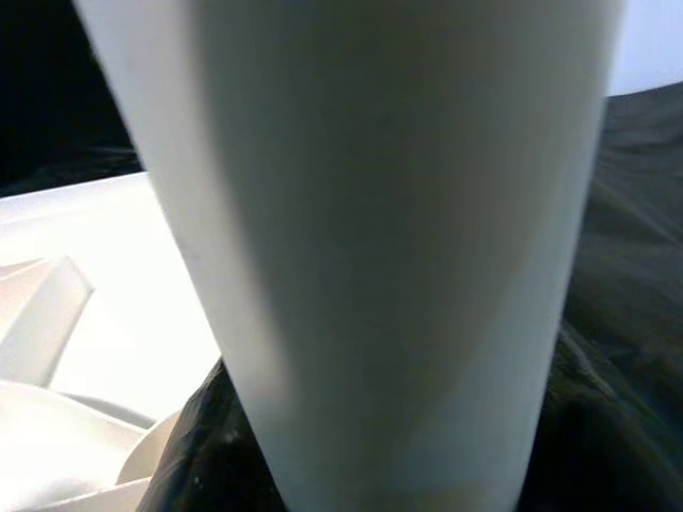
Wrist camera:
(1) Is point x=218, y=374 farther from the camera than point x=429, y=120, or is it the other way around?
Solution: point x=218, y=374
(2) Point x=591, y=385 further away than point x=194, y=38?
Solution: yes
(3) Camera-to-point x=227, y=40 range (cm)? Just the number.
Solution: 3.9
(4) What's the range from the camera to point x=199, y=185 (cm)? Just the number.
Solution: 4.8
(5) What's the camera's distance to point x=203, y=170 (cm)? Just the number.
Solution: 4.6
